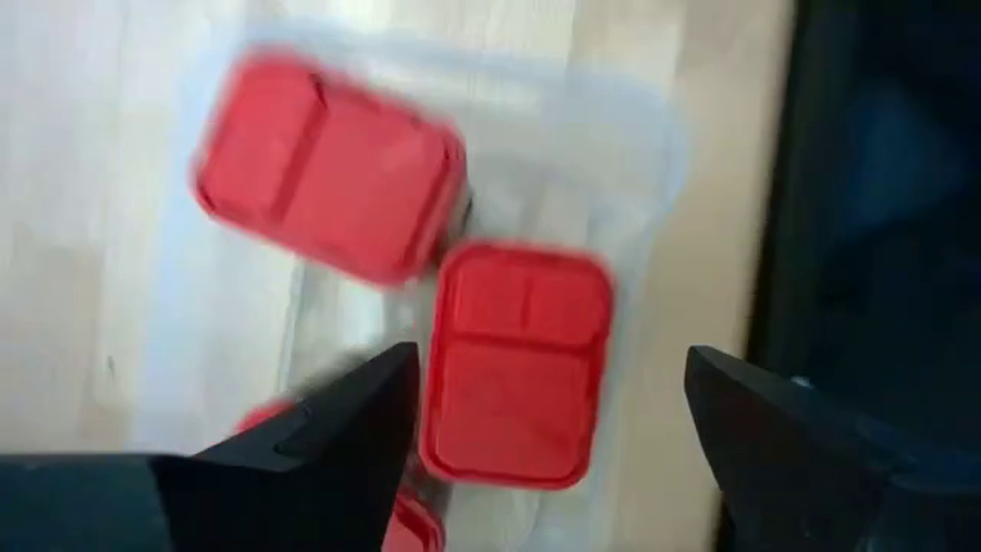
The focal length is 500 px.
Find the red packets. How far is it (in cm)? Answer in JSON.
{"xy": [517, 364], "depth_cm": 14.3}
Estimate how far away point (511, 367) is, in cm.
14.3
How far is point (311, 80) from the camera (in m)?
0.124
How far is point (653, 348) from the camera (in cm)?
23.1
